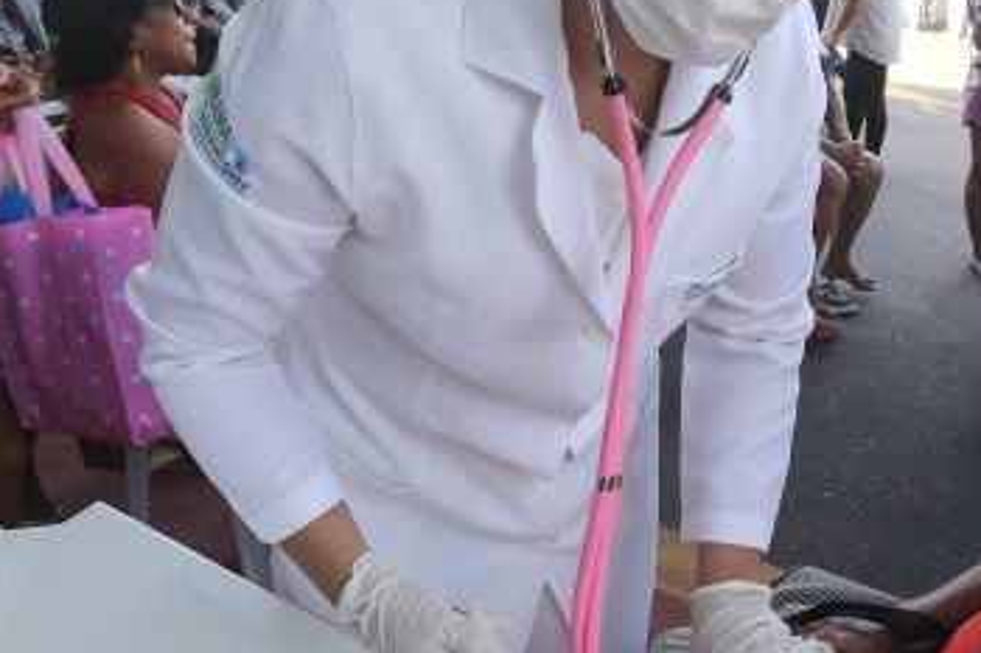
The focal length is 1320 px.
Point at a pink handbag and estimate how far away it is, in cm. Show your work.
Pixel: (63, 292)
Endpoints: (15, 116), (105, 441)
Apparent size = √((105 - 15)² + (441 - 116)²) = 337 px
Physical size ≈ 41.4 cm
Distance = focal length × physical size / apparent size = 1320 × 41.4 / 337 = 162.2 cm
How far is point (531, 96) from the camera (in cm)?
92.5
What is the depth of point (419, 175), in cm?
90.0
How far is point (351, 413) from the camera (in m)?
1.047
